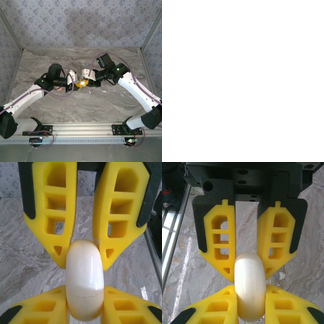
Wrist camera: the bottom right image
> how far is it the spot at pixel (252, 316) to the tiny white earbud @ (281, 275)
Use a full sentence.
distance from the spot at pixel (252, 316) to the tiny white earbud @ (281, 275) is roughly 298 millimeters
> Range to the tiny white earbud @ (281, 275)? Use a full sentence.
The distance between the lens and the tiny white earbud @ (281, 275) is 355 millimeters.
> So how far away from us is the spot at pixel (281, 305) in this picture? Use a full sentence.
The spot at pixel (281, 305) lies at roughly 71 millimeters from the camera.
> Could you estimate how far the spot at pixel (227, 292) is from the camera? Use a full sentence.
In camera coordinates, the spot at pixel (227, 292) has a depth of 82 millimeters.
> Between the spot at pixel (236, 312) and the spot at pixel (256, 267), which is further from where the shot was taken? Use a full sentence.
Looking at the spot at pixel (256, 267) and the spot at pixel (236, 312), the one further back is the spot at pixel (256, 267).
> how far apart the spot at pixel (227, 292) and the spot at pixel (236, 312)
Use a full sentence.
A string stretched from the spot at pixel (227, 292) to the spot at pixel (236, 312) would measure 21 millimeters.
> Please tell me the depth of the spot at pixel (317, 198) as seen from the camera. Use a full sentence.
By my estimate, the spot at pixel (317, 198) is 470 millimeters from the camera.
